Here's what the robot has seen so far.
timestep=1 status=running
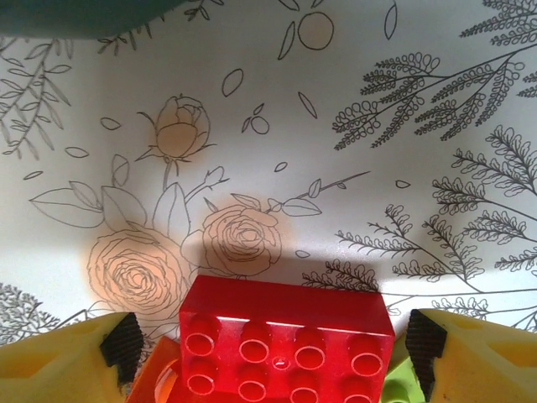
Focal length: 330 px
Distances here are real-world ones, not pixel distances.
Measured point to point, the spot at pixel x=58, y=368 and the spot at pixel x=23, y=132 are 3 inches apart.
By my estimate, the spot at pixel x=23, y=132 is 4 inches from the camera.
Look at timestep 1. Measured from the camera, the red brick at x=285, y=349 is 4 inches away.
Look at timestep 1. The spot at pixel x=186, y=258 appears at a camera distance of 4 inches.
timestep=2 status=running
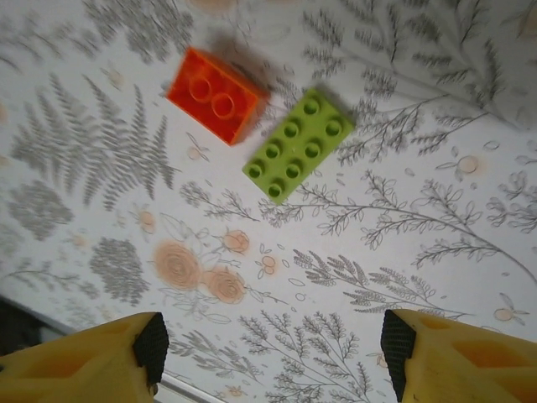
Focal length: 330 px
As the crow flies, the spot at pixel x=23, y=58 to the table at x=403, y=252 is 12 inches.
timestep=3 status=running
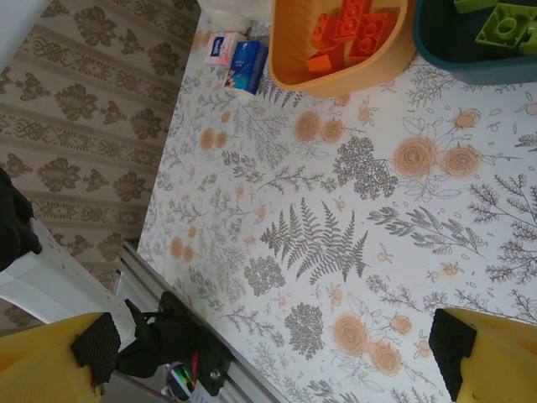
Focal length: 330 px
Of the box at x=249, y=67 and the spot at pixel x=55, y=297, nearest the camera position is the spot at pixel x=55, y=297.
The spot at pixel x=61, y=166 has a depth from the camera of 24 inches.
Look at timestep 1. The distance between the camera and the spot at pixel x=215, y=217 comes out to 4 inches.
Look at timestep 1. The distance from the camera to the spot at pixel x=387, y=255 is 4 inches.
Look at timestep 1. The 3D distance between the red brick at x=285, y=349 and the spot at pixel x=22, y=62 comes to 4 inches.
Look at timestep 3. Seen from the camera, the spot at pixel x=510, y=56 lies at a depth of 10 inches.
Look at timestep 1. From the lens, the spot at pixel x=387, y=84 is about 3 inches away.
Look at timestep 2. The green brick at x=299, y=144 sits 7 inches from the camera.
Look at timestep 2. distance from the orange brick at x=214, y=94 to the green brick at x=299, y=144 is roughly 2 inches
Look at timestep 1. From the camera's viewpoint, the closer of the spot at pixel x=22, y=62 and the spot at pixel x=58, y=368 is the spot at pixel x=58, y=368.
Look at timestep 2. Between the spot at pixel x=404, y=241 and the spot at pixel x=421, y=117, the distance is 3 inches.
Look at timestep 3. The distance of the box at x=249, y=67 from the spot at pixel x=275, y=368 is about 16 inches.
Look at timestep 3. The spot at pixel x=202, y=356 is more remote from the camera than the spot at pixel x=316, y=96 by 4 inches.
